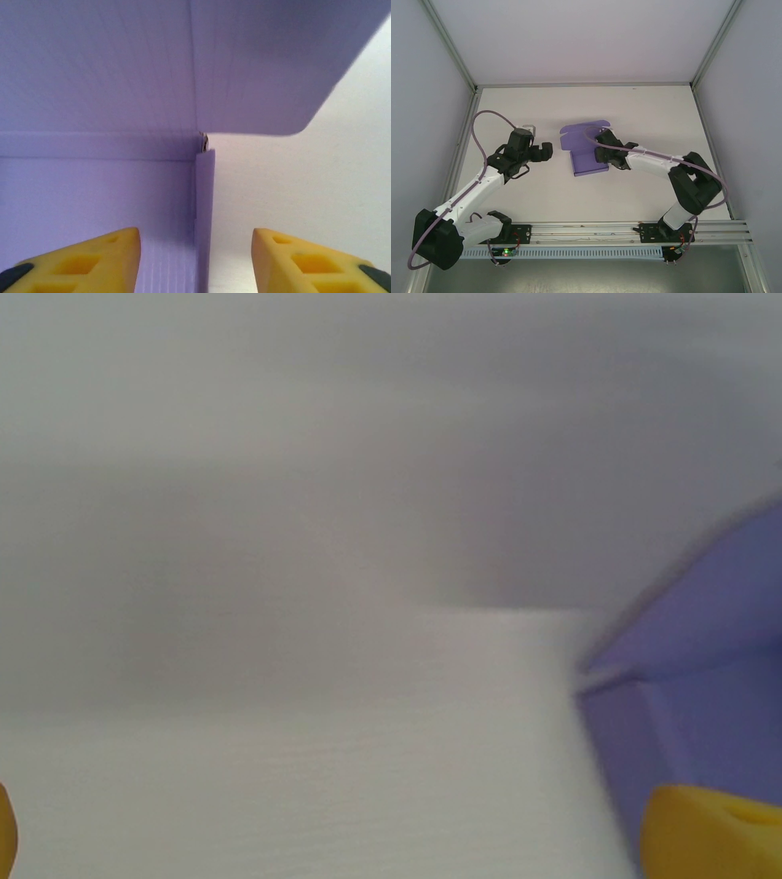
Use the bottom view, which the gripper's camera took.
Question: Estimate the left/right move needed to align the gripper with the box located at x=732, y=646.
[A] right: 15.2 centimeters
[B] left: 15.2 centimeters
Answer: [A] right: 15.2 centimeters

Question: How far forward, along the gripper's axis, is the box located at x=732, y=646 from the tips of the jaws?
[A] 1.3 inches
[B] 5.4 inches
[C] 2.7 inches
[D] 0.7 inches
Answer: [B] 5.4 inches

